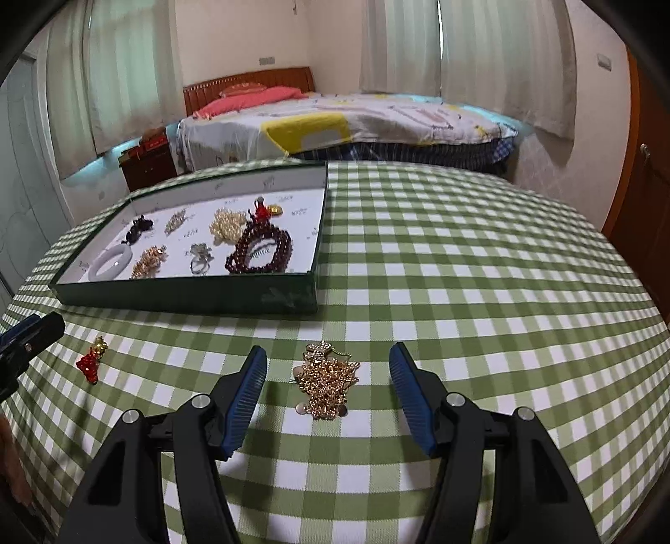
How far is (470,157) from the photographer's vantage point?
2.870 feet

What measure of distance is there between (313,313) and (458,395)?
108mm

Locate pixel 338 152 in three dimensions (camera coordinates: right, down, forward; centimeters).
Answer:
(2.9, -32.7, 56.2)

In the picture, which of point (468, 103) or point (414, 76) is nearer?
point (468, 103)

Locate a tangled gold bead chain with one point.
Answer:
[327, 383]

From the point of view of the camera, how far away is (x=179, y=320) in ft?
0.548

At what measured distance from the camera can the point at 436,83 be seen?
1.177 m

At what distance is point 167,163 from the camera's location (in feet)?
5.359

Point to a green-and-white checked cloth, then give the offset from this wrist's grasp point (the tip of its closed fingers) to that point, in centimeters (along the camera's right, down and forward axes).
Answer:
(461,272), offset (10.6, -4.8, 5.6)

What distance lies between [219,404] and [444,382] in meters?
0.112

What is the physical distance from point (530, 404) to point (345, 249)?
18.1 cm

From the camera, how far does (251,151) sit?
19.66 inches

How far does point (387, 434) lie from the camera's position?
107 millimetres

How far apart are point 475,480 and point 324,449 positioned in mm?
78

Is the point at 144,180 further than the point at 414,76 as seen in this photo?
Yes

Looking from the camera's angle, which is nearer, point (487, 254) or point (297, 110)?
point (487, 254)

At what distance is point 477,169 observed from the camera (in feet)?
3.150

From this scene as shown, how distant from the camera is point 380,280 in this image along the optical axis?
0.184 meters

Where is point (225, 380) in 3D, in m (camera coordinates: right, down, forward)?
(-0.038, 0.036, 0.088)
